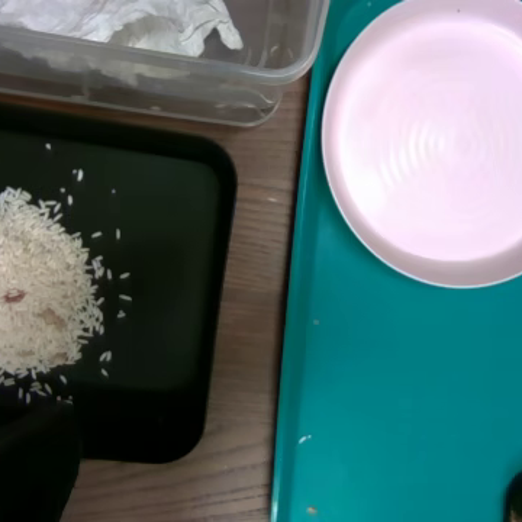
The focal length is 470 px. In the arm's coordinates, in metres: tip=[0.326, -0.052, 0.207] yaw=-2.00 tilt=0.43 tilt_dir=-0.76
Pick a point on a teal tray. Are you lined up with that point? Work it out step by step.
Teal tray: at (427, 370)
Spot straight below the gripper: (256, 296)
Offset right in the image ≈ 0.116 m
Offset up in the image ≈ -0.051 m
Image right, in the arm's axes = (cos(yaw), sin(yaw)) = (cos(-2.00), sin(-2.00)) = (-0.416, -0.909)
Image up, in the arm's axes = (-sin(yaw), cos(yaw)) = (0.909, -0.416)
Move = offset right * image right + offset up * image up = 0.116 * (-0.416, -0.909) + (-0.051) * (0.909, -0.416) = (-0.095, -0.084) m
Goal = tip + move = (0.326, -0.052) + (-0.095, -0.084) = (0.231, -0.136) m
Distance to move = sqrt((-0.095)^2 + (-0.084)^2) = 0.127 m
Lined up (within 0.02 m)? 0.127 >= 0.02, so no
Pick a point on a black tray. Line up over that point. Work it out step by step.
Black tray: at (168, 171)
Spot straight below the gripper: (256, 296)
Offset right in the image ≈ -0.054 m
Offset up in the image ≈ 0.077 m
Image right, in the arm's axes = (cos(yaw), sin(yaw)) = (cos(-2.00), sin(-2.00)) = (-0.416, -0.909)
Image up, in the arm's axes = (-sin(yaw), cos(yaw)) = (0.909, -0.416)
Move = offset right * image right + offset up * image up = -0.054 * (-0.416, -0.909) + 0.077 * (0.909, -0.416) = (0.092, 0.017) m
Goal = tip + move = (0.326, -0.052) + (0.092, 0.017) = (0.418, -0.035) m
Distance to move = sqrt(0.092^2 + 0.017^2) = 0.094 m
Lined up already (within 0.02 m)? 0.094 >= 0.02, so no
